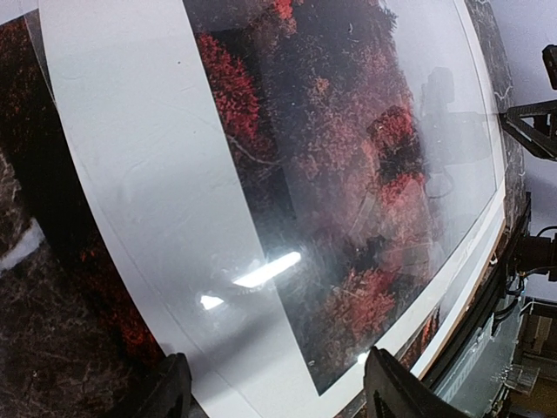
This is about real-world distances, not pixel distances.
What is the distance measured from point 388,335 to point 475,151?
0.20 meters

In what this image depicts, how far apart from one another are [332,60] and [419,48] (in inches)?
4.05

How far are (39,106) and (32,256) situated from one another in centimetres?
4.5

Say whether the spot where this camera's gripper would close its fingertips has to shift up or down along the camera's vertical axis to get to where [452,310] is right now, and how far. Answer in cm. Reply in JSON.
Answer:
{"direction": "down", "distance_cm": 3.3}

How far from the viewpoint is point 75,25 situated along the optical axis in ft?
0.23

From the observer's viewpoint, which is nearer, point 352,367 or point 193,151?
point 193,151

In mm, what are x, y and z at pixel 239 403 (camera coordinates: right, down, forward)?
(-13, 83, 109)

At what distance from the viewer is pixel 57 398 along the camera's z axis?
0.07 meters

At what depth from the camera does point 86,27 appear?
71 mm

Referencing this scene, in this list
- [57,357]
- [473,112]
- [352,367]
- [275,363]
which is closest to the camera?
[57,357]

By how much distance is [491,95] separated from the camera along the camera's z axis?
10.91 inches

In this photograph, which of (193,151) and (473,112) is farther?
(473,112)

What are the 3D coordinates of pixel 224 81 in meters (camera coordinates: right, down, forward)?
(-0.016, -0.046, 0.100)

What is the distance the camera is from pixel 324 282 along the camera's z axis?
0.429ft

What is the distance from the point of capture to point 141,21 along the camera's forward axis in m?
0.08

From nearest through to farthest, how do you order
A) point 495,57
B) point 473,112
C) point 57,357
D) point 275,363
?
point 57,357 → point 275,363 → point 473,112 → point 495,57

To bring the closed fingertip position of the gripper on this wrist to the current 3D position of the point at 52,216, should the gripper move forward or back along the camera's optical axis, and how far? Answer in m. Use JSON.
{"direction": "back", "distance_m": 0.020}

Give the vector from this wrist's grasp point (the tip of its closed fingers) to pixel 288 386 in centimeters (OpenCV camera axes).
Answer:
(0.6, 2.8, 3.0)

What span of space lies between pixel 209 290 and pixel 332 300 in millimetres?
62

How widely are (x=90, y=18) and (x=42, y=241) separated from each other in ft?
0.24

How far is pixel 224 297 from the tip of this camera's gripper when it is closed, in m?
0.03

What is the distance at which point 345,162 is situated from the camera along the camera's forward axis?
13.4cm

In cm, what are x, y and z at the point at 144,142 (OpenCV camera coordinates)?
(-4.0, -2.1, 8.6)

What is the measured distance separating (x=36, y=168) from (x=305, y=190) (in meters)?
0.10

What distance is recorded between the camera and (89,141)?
0.08 metres

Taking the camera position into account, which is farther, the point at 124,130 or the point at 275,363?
the point at 275,363

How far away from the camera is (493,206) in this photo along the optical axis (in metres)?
0.27
